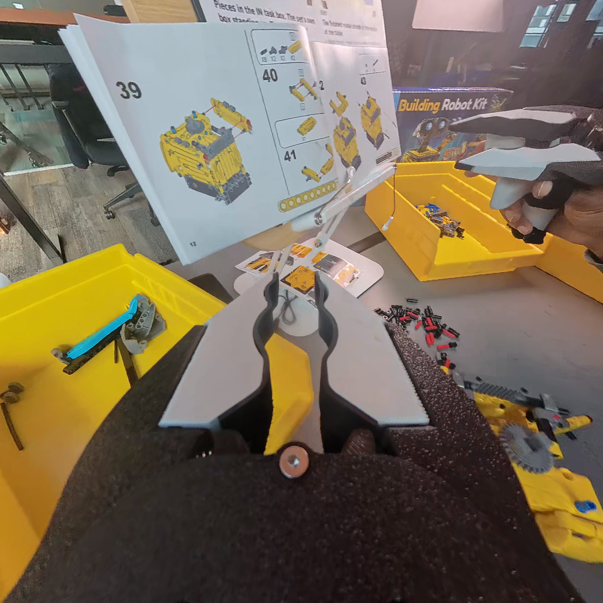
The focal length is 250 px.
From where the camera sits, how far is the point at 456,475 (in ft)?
0.18

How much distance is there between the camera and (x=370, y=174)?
32.1 cm

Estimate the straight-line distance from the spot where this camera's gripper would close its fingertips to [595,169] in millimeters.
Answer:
253

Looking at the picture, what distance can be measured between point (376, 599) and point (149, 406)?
6.1cm

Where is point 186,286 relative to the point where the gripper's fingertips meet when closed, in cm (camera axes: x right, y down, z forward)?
(-12.2, -0.1, 11.4)

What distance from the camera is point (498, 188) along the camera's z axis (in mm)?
243

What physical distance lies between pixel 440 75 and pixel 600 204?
19.21 inches

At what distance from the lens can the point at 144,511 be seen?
0.04m

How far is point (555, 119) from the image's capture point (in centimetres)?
23.4

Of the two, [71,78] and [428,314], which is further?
[71,78]

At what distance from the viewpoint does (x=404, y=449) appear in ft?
0.19

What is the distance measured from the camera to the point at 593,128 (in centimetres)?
22.1

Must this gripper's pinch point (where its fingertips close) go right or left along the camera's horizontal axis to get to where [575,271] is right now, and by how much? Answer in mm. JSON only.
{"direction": "right", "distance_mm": 454}

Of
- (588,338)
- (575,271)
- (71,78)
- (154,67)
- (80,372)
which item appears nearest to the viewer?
(154,67)

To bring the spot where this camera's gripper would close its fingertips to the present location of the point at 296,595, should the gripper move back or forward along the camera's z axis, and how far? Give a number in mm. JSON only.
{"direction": "back", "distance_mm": 116}

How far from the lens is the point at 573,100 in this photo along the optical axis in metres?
2.24

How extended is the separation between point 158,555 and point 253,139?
218 mm

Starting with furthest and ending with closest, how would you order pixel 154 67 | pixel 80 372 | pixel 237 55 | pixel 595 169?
1. pixel 80 372
2. pixel 595 169
3. pixel 237 55
4. pixel 154 67

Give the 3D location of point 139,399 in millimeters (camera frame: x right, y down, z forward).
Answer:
(-44, 26, 68)

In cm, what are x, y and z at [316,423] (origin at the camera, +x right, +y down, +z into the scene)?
(1.5, 12.9, 26.7)

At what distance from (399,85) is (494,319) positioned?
504mm

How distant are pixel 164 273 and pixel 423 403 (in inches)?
11.29

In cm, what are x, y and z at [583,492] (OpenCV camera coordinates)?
(16.8, 11.3, 15.0)

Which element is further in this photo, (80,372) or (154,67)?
(80,372)

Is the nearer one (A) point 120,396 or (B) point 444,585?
(B) point 444,585

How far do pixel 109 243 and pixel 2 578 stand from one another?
77.70 inches

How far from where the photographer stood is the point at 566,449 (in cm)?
25.5
